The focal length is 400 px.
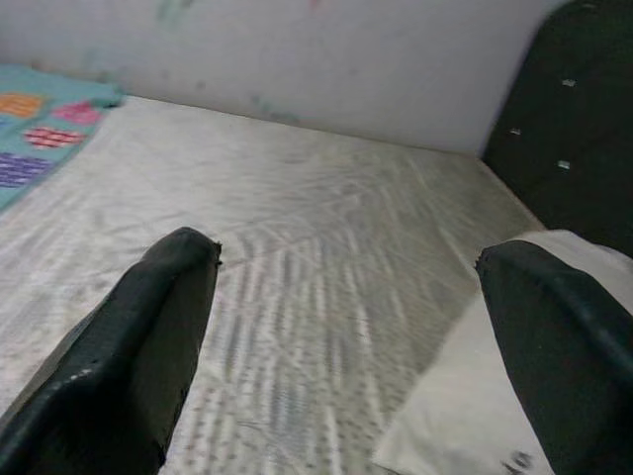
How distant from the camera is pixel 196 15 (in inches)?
47.42

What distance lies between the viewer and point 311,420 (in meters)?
0.490

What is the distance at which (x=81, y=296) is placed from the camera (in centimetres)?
58.0

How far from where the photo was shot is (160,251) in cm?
8.2

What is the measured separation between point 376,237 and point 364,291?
0.184m

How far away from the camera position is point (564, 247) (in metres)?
0.726

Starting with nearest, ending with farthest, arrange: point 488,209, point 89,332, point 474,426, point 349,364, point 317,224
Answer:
point 89,332 → point 474,426 → point 349,364 → point 317,224 → point 488,209

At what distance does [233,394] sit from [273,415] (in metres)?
0.056

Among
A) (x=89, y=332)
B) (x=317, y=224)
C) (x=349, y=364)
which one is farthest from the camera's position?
(x=317, y=224)

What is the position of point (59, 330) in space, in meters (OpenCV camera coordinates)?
(-0.336, 0.125, 0.528)

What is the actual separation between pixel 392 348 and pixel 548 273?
565 millimetres

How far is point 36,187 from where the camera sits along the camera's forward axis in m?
0.777

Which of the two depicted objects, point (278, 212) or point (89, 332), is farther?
point (278, 212)

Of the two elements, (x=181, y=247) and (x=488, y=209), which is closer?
(x=181, y=247)

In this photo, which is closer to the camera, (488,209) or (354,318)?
(354,318)

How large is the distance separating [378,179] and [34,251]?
0.807m

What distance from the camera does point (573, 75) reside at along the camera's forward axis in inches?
41.14

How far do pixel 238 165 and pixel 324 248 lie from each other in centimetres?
37.0

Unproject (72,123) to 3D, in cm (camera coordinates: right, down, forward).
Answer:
(-62.0, -28.5, 102.6)

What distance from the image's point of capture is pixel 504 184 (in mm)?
1256

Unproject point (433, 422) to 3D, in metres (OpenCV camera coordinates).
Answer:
(0.133, 0.210, 0.450)

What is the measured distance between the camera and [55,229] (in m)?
0.688
